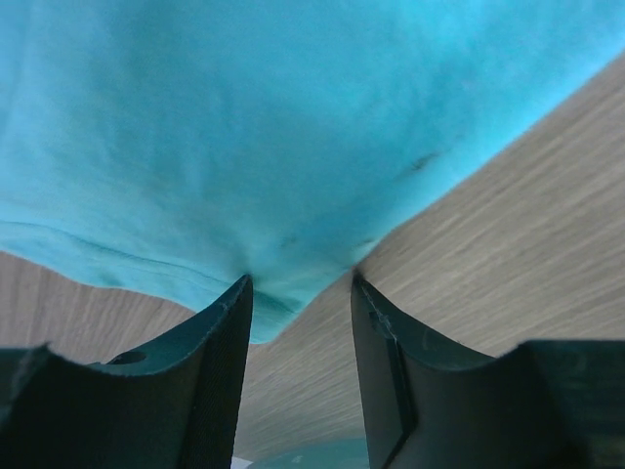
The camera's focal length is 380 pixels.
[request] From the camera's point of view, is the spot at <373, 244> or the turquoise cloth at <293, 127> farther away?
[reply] The spot at <373, 244>, by depth.
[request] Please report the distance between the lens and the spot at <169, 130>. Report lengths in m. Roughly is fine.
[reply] It's about 0.11 m away.
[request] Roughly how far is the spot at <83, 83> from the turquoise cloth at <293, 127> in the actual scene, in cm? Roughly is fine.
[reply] Approximately 5 cm.
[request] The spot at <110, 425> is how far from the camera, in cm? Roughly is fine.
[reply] I'd say 5 cm.
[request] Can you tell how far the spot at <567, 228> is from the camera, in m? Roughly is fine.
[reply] Depth: 0.12 m.
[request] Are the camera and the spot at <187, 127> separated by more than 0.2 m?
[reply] No.
